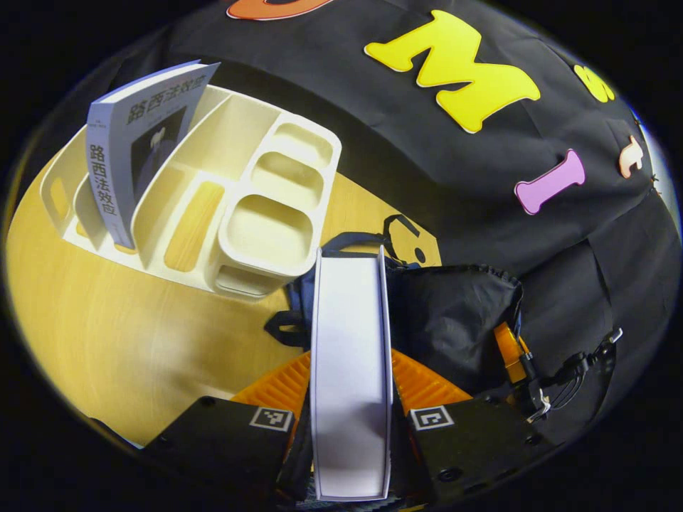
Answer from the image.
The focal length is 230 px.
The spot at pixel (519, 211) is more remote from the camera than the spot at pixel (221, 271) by 29.7 centimeters.
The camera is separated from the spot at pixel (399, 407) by 7.7 centimeters.
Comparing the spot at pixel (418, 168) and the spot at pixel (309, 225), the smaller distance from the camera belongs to the spot at pixel (309, 225).
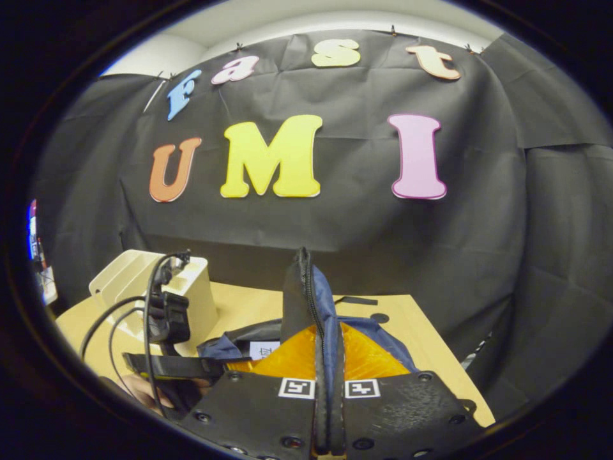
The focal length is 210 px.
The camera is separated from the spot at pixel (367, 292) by 64.6 centimeters.
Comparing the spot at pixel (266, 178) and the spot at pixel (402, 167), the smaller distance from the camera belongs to the spot at pixel (402, 167).
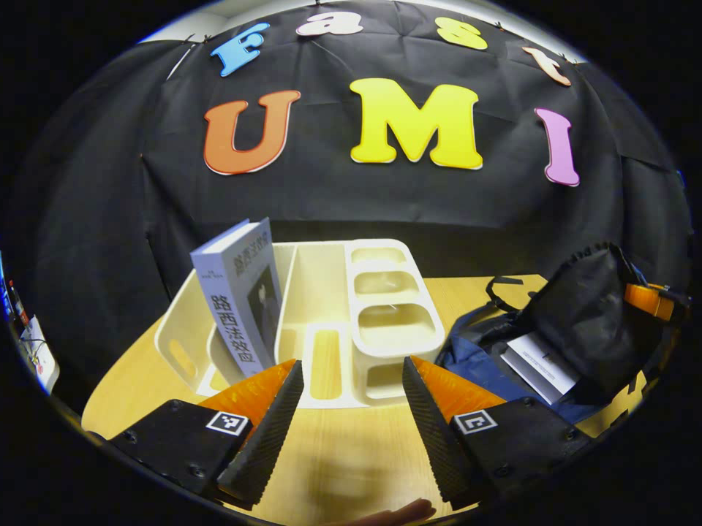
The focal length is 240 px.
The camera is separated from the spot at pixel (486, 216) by 51.5 centimeters.
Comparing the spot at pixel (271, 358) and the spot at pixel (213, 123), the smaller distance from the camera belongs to the spot at pixel (271, 358).
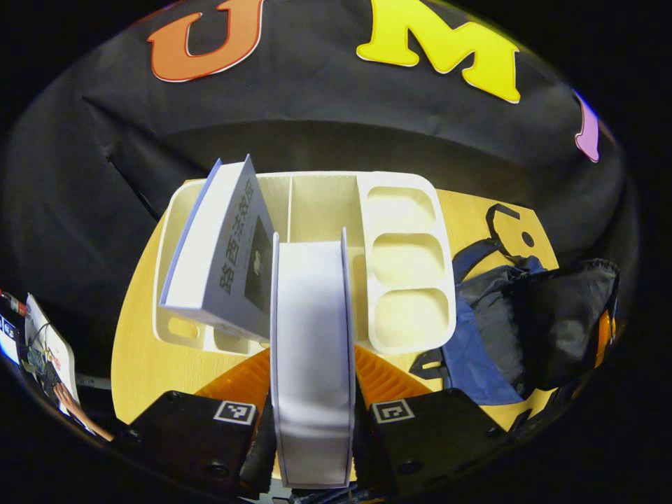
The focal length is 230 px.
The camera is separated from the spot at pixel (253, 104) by 31.8 centimeters.
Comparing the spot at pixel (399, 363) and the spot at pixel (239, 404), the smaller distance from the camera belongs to the spot at pixel (239, 404).
